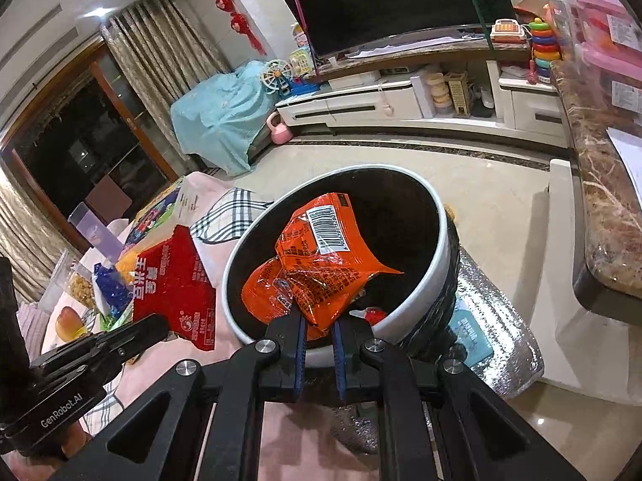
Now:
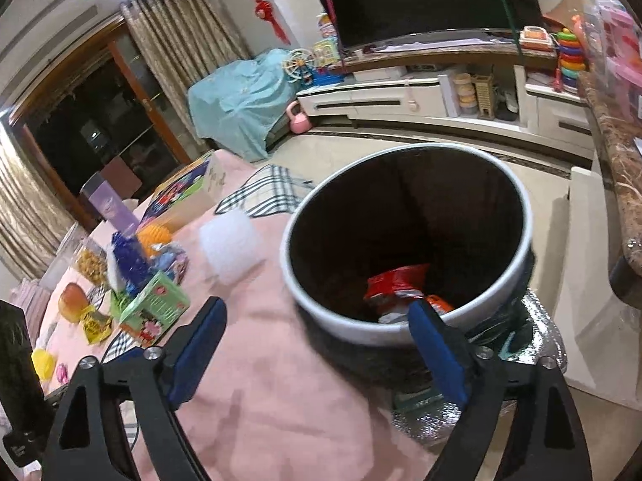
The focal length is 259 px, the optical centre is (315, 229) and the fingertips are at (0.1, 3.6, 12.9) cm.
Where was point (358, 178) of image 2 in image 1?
[301, 202]
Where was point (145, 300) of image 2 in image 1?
[124, 322]
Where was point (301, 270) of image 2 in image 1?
[238, 298]
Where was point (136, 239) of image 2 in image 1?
[115, 269]
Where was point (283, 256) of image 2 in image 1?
[223, 285]
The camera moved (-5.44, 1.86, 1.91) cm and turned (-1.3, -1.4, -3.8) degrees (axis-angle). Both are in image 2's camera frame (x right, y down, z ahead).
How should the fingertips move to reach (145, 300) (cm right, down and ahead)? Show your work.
Same point in image 1: (124, 322)
Lens distortion: too large to triangulate
Estimated depth ~ 22.9 cm
Right of the camera ~ -18.5 cm
Down from the camera ~ 7.7 cm
From the fingertips = (right, down, depth) - fingertips = (-18.5, 7.7, 22.9) - (0.1, 3.6, 12.9) = (-18.6, 4.1, 10.0) cm
Is that point where the fingertips would close? no
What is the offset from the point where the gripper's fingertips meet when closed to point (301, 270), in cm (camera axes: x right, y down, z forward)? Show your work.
Same point in image 1: (238, 298)
Lens distortion: too large to triangulate
Estimated depth ~ 21.2 cm
Right of the camera = (x - centre x) * depth / focal length = (301 - 315) * 21.2 / 259 = -1.1 cm
Down from the camera = (y - centre y) * depth / focal length = (270 - 229) * 21.2 / 259 = 3.4 cm
From the fingertips = (right, down, depth) - fingertips = (-1.1, 3.4, 21.2) - (0.1, 3.6, 12.9) = (-1.2, -0.2, 8.3) cm
Is that point where the fingertips would close? no
